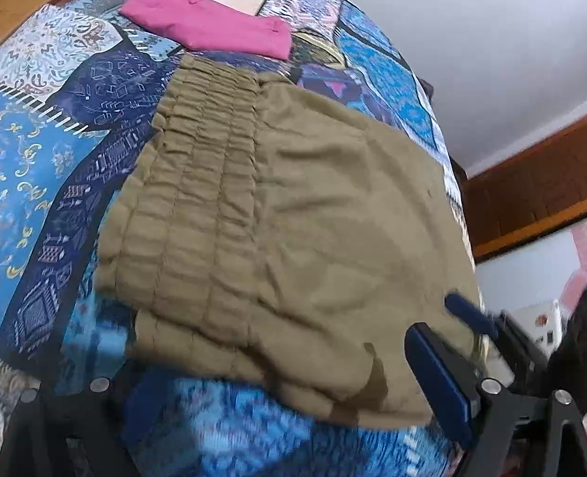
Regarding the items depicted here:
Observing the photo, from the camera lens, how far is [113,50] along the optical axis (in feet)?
0.69

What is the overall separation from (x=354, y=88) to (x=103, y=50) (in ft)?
0.98

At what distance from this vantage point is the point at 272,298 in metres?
0.11

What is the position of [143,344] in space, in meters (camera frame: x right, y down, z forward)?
(-0.050, 0.035, 0.082)

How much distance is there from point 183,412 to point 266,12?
60.5 cm

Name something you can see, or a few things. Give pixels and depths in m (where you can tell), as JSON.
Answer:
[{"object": "wooden door", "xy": [578, 169]}, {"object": "folded pink garment", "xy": [206, 23], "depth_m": 0.320}]

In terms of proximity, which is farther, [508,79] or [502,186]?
[502,186]

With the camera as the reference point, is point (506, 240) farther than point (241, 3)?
Yes

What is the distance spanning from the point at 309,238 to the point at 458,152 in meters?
2.48

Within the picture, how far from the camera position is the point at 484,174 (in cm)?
205.2

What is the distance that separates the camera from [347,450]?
0.364ft

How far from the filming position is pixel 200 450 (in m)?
0.09

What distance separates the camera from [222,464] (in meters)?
0.09

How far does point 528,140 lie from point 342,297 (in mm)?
2611

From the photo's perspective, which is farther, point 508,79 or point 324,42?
point 508,79

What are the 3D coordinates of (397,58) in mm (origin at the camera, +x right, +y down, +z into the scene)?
(262, -461, 598)

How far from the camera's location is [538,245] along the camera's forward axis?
105.0 cm

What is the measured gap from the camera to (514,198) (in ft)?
5.75
